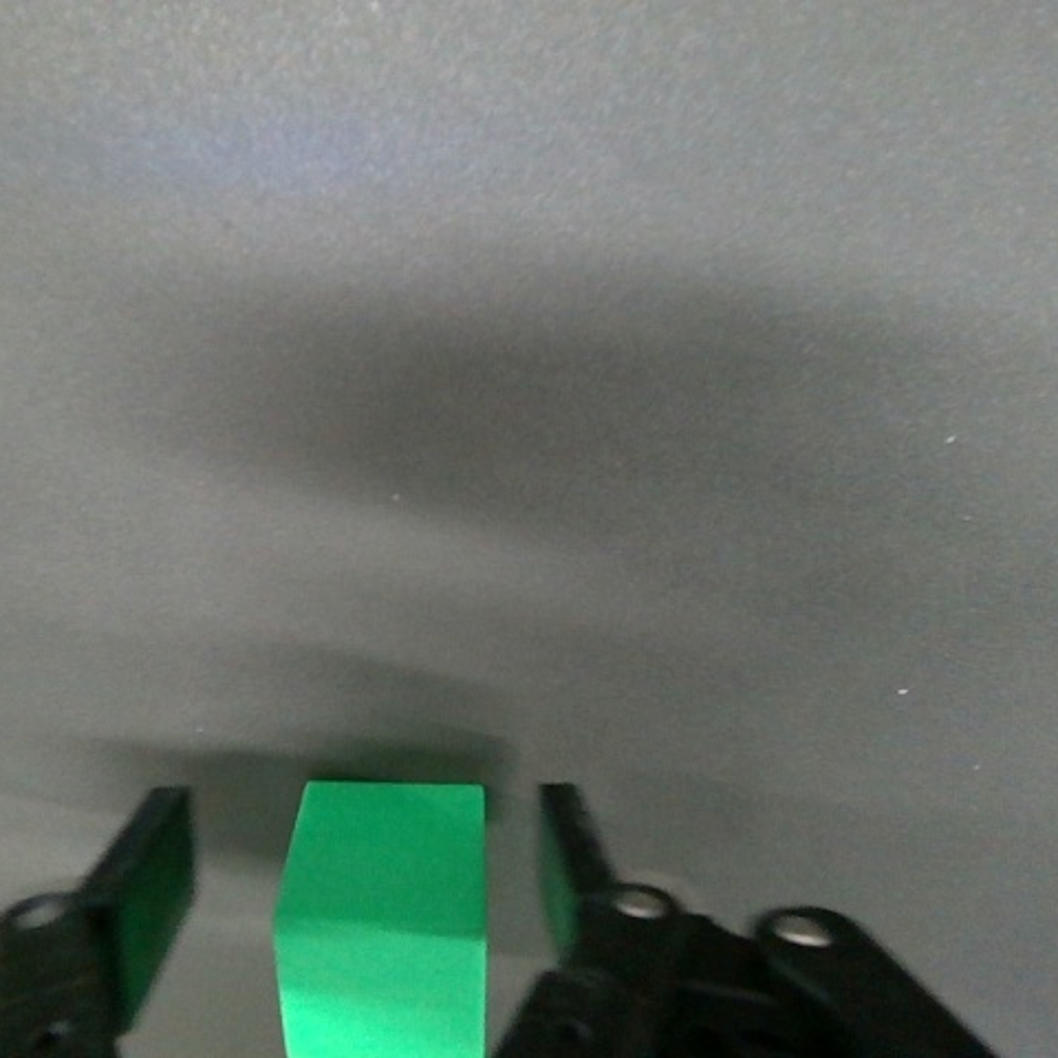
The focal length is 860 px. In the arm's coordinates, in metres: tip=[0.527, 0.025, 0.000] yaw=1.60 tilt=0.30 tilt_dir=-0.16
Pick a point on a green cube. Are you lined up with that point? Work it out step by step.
Green cube: at (386, 915)
Spot straight below the gripper: (367, 861)
Gap right in the image ≈ 0.006 m
Gap up in the image ≈ 0.015 m (measured parallel to the ground, though from here the point appears below the landing spot)
Image right, in the arm's axes = (cos(yaw), sin(yaw)) = (cos(1.60), sin(1.60)) = (-0.029, 1.000)
Image up, in the arm's axes = (-sin(yaw), cos(yaw)) = (-1.000, -0.029)
Move = gap right × image right + gap up × image up = 0.006 × (-0.029, 1.000) + 0.015 × (-1.000, -0.029) = (-0.015, 0.006) m
Goal = tip + move = (0.527, 0.025) + (-0.015, 0.006) = (0.512, 0.031) m
Distance to move = √((-0.015)² + 0.006²) = 0.016 m
Lined up (within 0.02 m)? 0.016 < 0.02, so yes
